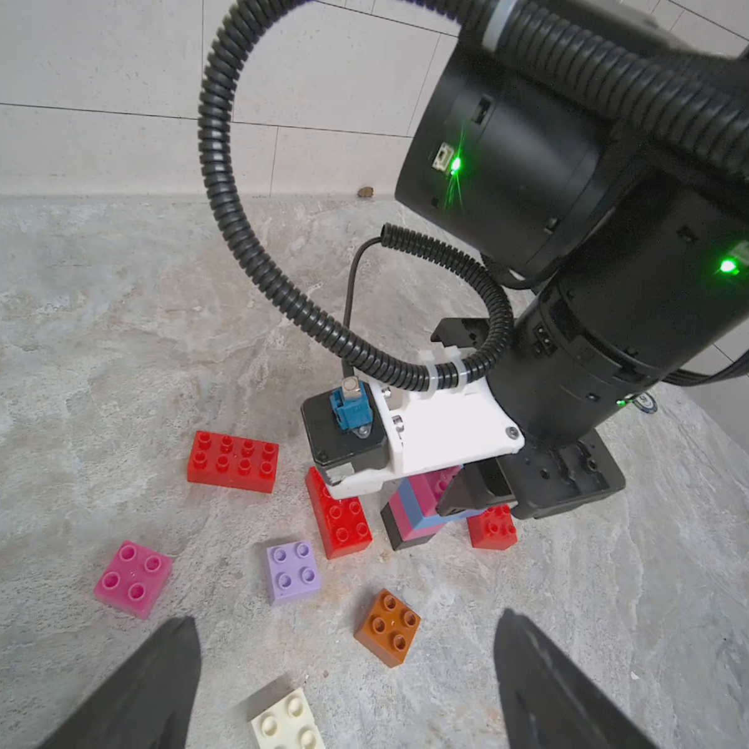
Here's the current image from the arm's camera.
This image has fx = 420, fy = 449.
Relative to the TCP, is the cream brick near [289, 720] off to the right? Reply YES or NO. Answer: NO
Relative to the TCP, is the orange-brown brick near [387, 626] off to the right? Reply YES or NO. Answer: YES
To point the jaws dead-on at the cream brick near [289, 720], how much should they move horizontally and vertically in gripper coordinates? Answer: 3.2 centimetres to the left; 16.5 centimetres down
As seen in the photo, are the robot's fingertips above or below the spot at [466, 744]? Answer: above
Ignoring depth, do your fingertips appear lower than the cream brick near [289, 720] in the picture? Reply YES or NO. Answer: NO
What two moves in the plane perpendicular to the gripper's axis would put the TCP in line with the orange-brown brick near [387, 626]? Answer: 2.5 centimetres to the right; 16.0 centimetres down
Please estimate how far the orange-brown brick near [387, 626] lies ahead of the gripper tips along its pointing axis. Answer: 11.5 centimetres
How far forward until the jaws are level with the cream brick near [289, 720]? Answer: 6.6 centimetres
